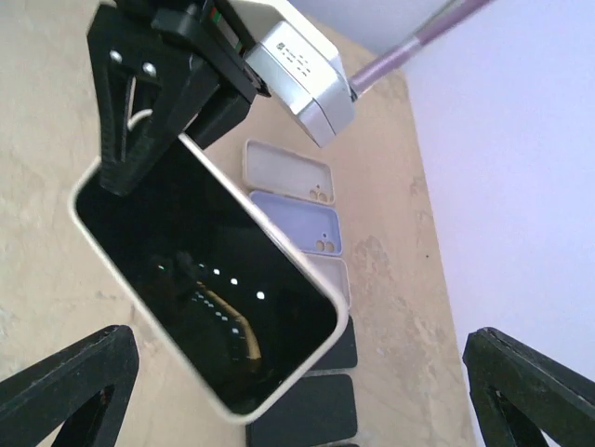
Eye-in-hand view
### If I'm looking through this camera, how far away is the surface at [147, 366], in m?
0.344 m

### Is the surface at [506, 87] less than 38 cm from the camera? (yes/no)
No

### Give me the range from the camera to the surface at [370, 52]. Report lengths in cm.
79.7 cm

